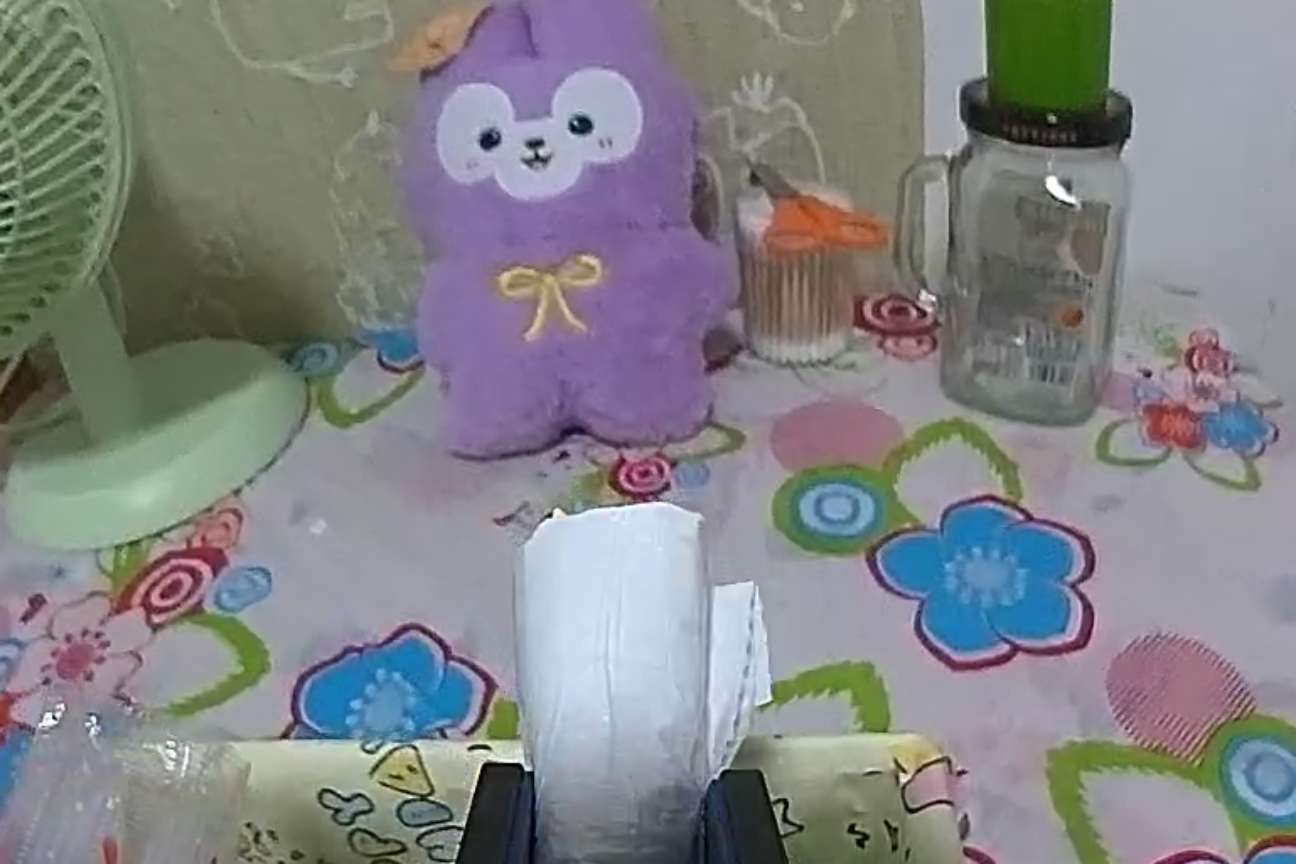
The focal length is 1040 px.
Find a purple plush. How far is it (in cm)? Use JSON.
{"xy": [568, 231], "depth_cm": 41.4}
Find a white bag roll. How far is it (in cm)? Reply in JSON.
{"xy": [619, 686], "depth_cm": 12.6}
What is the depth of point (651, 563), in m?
0.13
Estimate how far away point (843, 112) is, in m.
0.49
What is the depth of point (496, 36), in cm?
43.5
